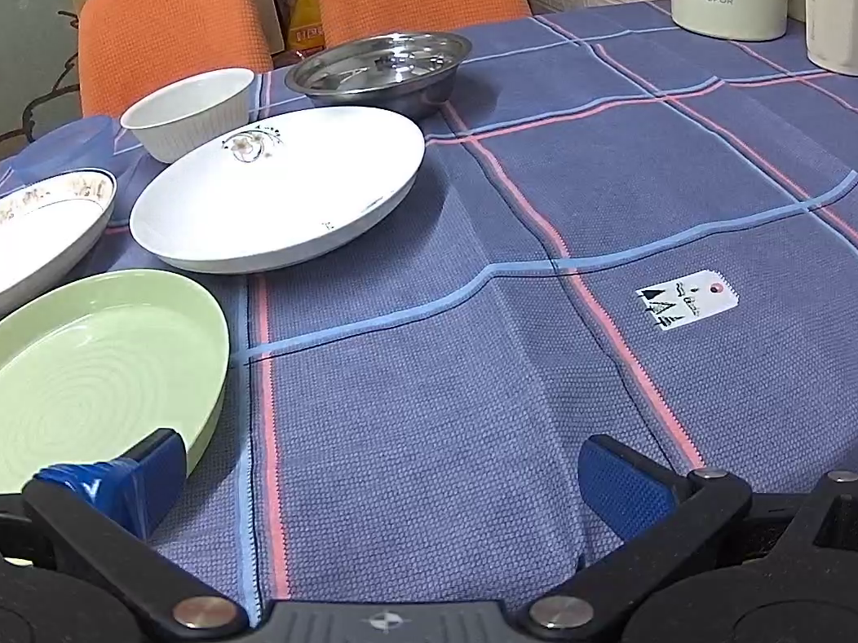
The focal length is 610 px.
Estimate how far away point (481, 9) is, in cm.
98.5
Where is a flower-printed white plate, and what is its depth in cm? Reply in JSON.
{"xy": [281, 189], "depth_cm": 38.1}
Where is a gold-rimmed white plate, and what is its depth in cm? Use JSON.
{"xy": [16, 242], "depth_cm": 40.2}
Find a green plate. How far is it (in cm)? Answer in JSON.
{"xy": [73, 376], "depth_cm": 27.2}
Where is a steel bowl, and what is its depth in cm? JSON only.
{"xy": [383, 67], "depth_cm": 46.8}
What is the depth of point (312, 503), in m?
0.20
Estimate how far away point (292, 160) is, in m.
0.40
